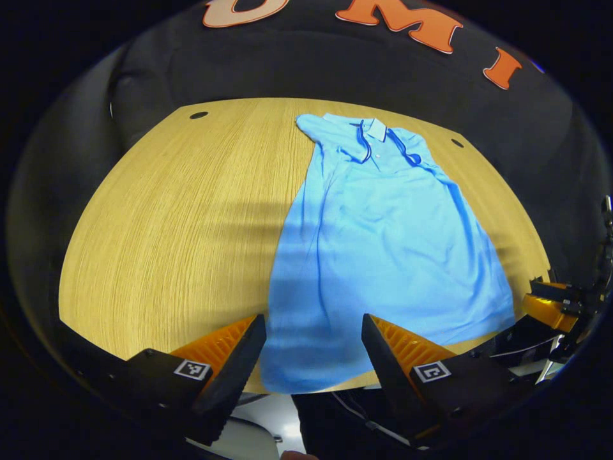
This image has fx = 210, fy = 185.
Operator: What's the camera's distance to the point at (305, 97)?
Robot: 53.5 centimeters
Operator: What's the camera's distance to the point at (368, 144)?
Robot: 36.2 centimeters
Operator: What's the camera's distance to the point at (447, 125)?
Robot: 56.3 centimeters
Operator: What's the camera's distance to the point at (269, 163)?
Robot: 32.8 centimeters
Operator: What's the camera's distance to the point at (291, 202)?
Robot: 28.3 centimeters
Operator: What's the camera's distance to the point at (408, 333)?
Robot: 10.5 centimeters
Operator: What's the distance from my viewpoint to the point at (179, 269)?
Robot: 21.2 centimeters
